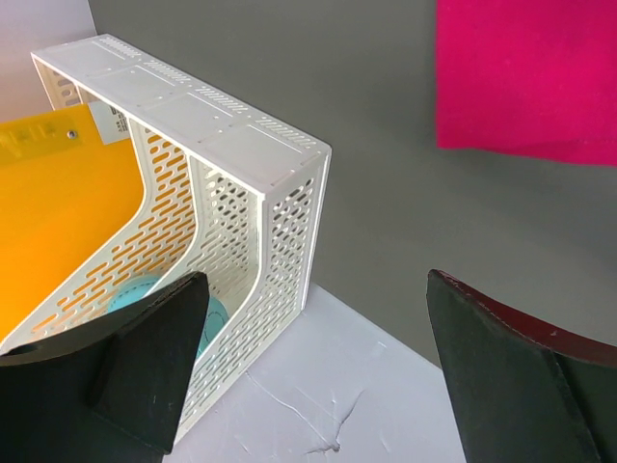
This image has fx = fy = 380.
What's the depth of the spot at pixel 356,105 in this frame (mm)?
291
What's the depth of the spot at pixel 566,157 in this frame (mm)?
215
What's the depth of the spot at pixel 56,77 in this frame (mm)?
408
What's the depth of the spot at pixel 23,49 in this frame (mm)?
408
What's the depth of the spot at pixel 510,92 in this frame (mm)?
213
